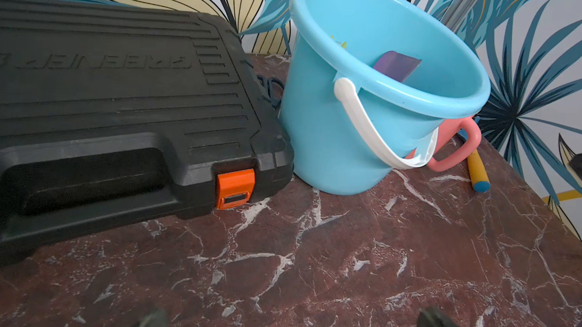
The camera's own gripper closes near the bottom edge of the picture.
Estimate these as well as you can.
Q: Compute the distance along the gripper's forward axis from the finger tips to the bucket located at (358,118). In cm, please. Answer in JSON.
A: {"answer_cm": 14.2}
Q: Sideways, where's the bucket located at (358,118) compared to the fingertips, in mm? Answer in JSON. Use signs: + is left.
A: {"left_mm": -54}
